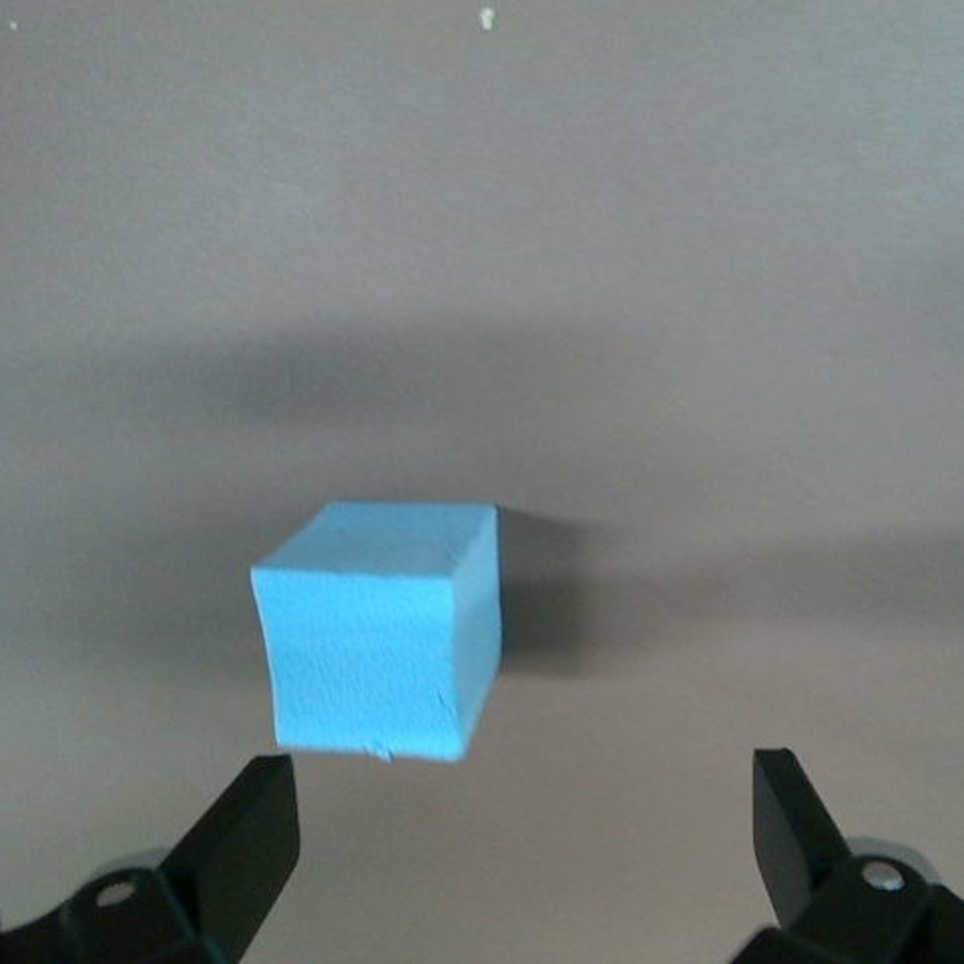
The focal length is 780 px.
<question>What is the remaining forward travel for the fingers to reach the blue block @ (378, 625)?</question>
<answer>3.9 cm in the pointing direction.</answer>
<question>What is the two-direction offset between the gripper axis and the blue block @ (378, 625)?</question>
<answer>Just 4.0 cm to the left and 1.9 cm up.</answer>
